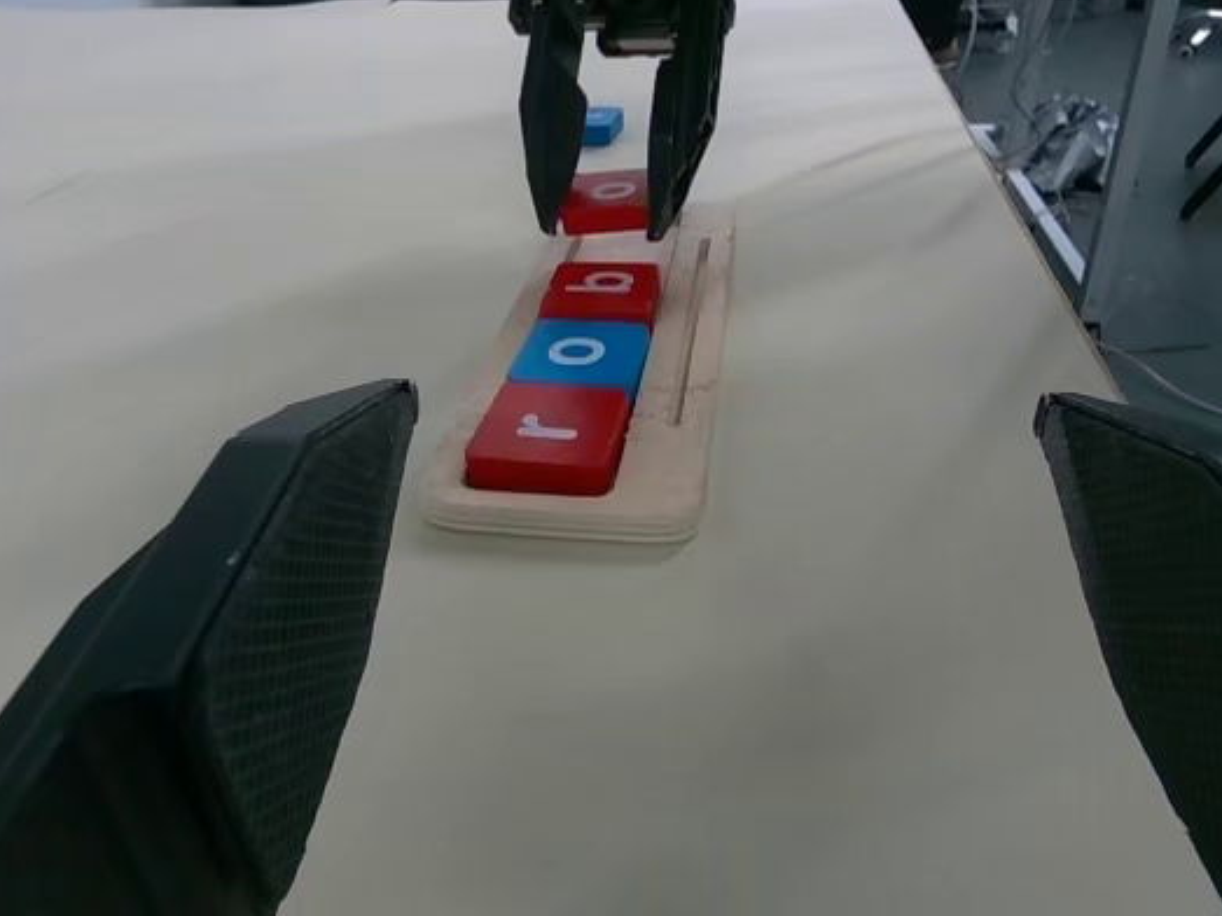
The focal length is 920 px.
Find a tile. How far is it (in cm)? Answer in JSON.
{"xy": [545, 438], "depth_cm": 19.0}
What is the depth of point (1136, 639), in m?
0.081
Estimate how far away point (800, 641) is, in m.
0.162
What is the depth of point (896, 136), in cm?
40.2
